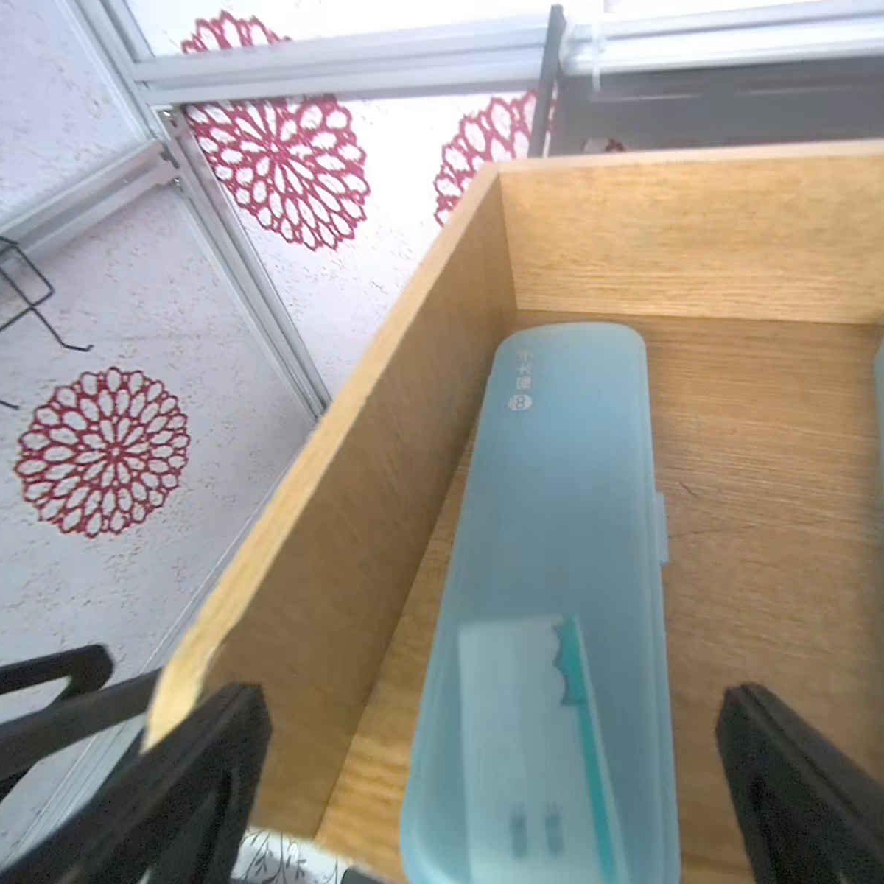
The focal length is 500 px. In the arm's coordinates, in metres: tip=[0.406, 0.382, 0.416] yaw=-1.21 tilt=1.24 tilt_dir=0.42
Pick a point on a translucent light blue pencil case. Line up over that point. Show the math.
Translucent light blue pencil case: pixel (539, 793)
Where the gripper would land: (527, 783)
Offset right in the image: about 0.003 m
Offset up in the image: about -0.002 m
Image right, in the arm's axes = (cos(yaw), sin(yaw)) = (cos(-1.21), sin(-1.21)) = (0.353, -0.936)
Image up, in the arm's axes = (-sin(yaw), cos(yaw)) = (0.936, 0.353)
Move = offset right * image right + offset up * image up = 0.003 * (0.353, -0.936) + (-0.002) * (0.936, 0.353) = (-0.001, -0.004) m
New position = tip + move = (0.406, 0.382) + (-0.001, -0.004) = (0.405, 0.378) m
Length of the move = sqrt((-0.001)^2 + (-0.004)^2) = 0.004 m
Lined up to begin with (within 0.02 m)? 0.004 < 0.02, so yes
